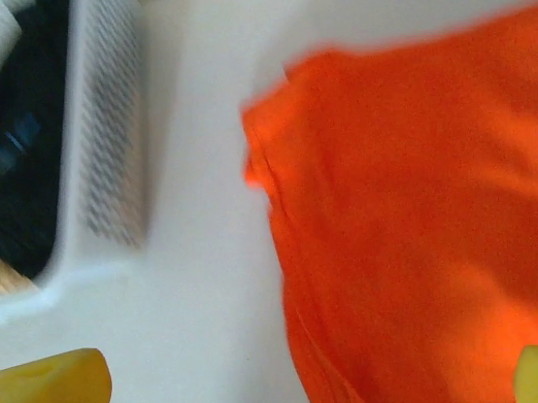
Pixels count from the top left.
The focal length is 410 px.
Hey, quick one: is the black garment at (18, 118) or the white basket at (100, 205) closer to the gripper's fingertips? -> white basket
Looking at this image, is the orange t-shirt at (445, 177) to the left of the gripper? Yes or no? -> No
would the gripper's fingertips end up beyond the orange t-shirt at (445, 177) after going 0.29 m forward? Yes or no? -> Yes
